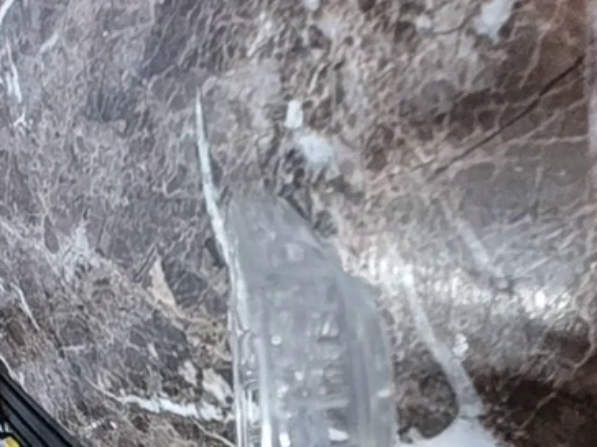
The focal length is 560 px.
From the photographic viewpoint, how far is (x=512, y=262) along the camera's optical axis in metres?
0.087

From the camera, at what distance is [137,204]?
0.535ft

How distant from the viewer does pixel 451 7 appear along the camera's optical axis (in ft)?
0.272

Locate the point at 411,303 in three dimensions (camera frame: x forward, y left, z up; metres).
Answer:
(0.104, -0.021, -0.015)

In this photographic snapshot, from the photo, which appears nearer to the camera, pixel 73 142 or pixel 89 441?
pixel 73 142

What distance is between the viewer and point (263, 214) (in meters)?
0.124

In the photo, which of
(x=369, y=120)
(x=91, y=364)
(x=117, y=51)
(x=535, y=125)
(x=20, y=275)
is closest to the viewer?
(x=535, y=125)

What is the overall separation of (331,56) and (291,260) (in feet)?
0.133

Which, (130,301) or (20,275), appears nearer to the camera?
(130,301)

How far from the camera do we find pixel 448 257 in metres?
0.096

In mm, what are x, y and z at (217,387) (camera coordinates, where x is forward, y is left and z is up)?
(160, 24, -48)

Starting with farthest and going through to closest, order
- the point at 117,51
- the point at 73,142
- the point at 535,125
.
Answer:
the point at 73,142 > the point at 117,51 > the point at 535,125

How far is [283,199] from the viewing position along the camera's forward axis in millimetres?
121

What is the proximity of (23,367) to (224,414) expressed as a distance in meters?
0.222

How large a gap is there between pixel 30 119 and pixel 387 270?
168mm

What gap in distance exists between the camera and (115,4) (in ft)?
0.479

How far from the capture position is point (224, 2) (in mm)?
117

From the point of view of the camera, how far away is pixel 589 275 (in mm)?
78

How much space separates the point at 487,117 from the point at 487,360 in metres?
0.043

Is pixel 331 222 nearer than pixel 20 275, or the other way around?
pixel 331 222

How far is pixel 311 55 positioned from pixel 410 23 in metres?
0.023

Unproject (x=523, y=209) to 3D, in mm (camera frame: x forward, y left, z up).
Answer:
(84, -35, 3)
